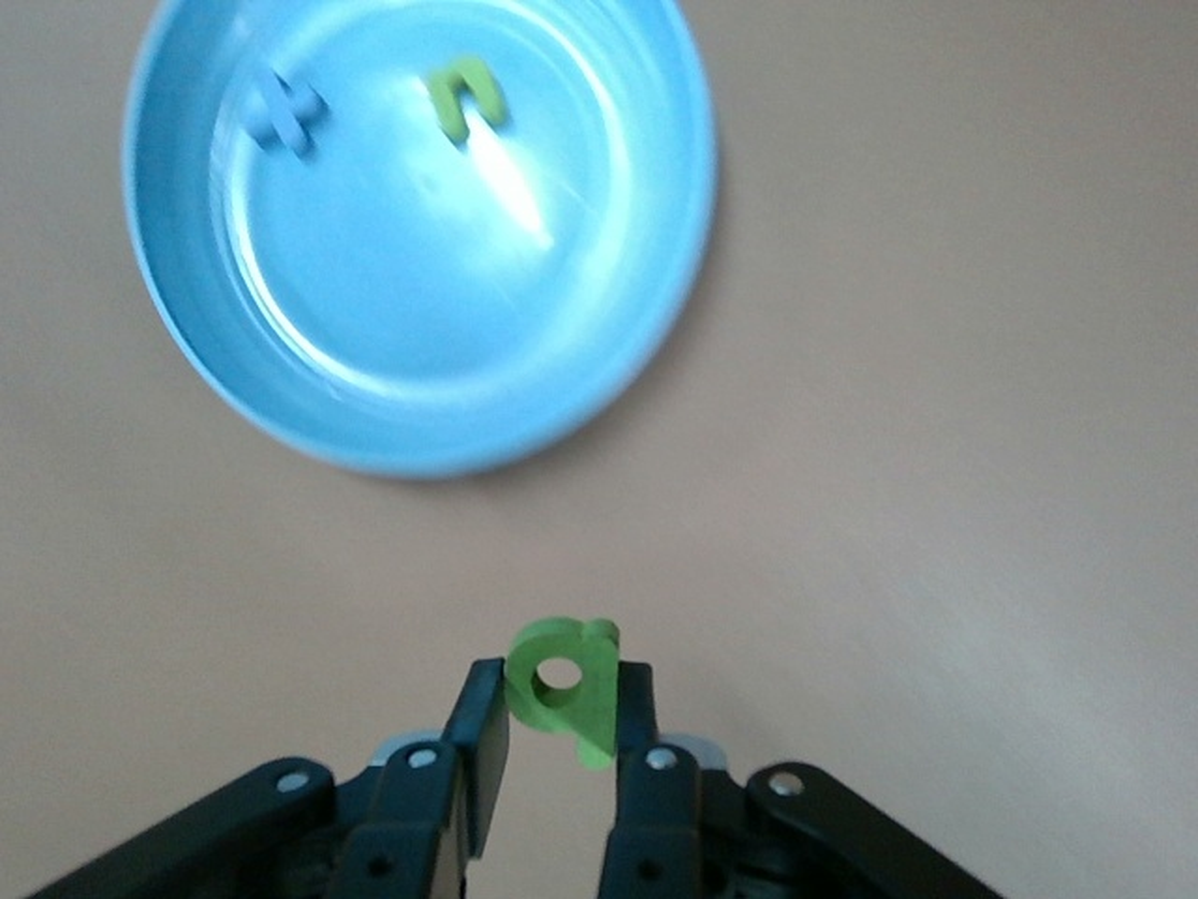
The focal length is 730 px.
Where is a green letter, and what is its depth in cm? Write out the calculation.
Location: (482, 87)
Edge pixels: (436, 112), (497, 84)
Size in the image = √((497 − 436)² + (112 − 84)²) = 67 px
Actual size ≈ 2.3 cm
Depth = focal length × actual size / size in the image = 730 × 2.3 / 67 = 25.1 cm
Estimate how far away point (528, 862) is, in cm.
27.5
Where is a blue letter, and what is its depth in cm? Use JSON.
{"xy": [285, 111], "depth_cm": 25.5}
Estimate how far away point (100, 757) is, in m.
0.291
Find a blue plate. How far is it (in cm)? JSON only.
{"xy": [412, 283], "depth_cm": 25.9}
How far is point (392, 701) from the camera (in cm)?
27.6
